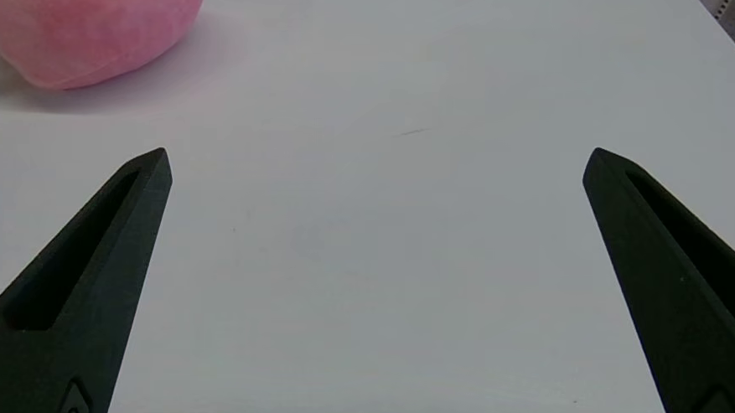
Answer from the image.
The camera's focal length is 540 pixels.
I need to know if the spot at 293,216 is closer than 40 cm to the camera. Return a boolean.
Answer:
True
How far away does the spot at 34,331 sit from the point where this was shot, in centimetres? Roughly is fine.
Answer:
7 cm.
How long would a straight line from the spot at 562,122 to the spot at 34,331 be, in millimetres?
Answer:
285 mm.
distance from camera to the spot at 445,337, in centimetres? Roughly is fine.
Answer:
22 cm.
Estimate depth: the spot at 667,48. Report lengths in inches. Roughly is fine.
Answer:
14 in.
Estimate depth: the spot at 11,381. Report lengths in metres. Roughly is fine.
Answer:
0.07 m.
